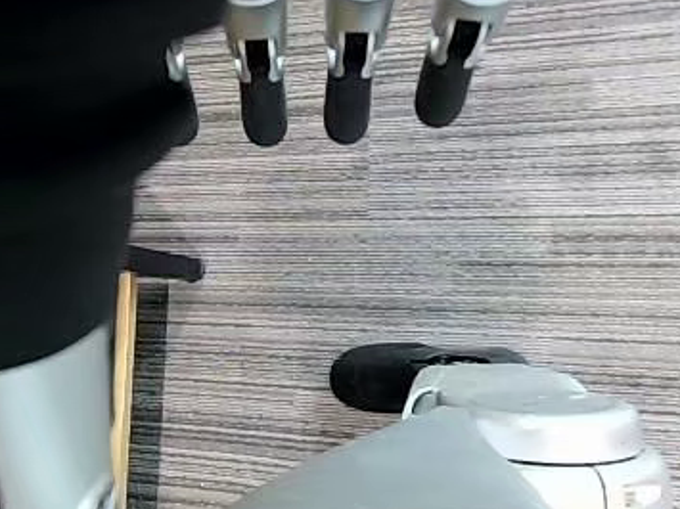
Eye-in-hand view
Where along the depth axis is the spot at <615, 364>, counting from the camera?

Approximately 22.4 in.

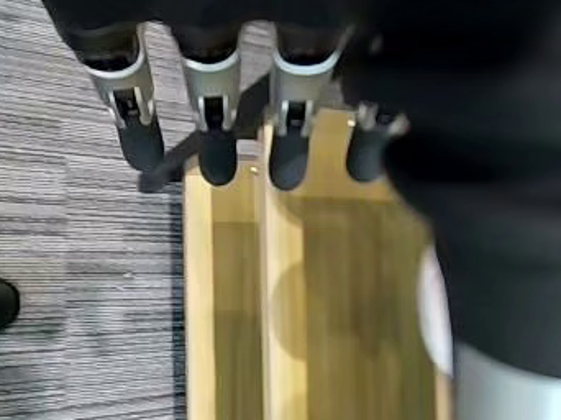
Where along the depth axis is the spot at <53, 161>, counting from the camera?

Approximately 24.2 in.

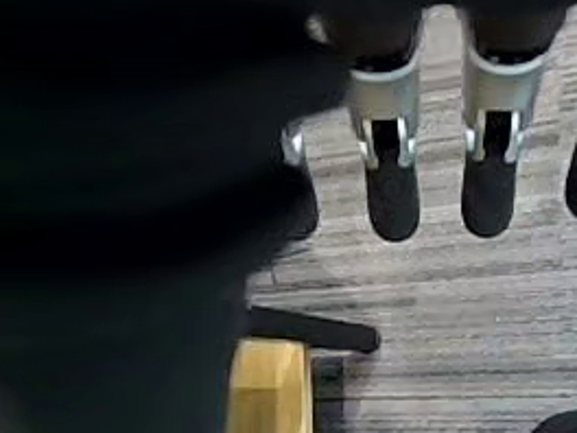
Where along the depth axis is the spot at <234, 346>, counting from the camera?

Approximately 2.8 in.

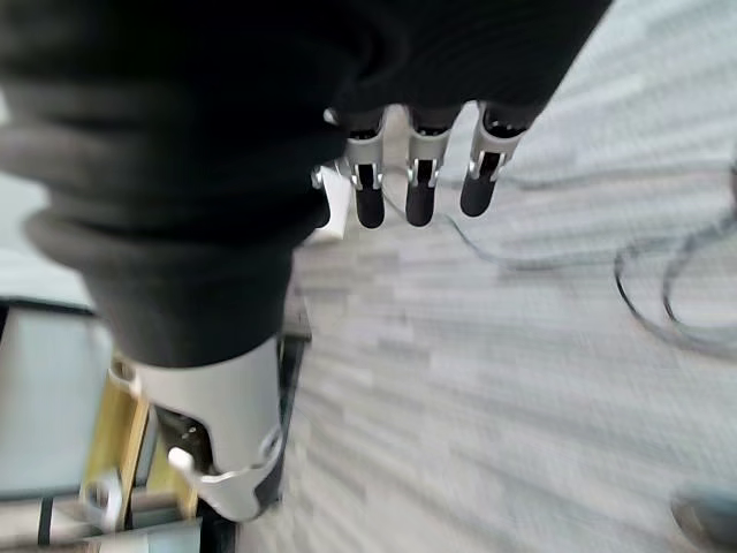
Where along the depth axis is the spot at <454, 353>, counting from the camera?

Approximately 30.9 in.

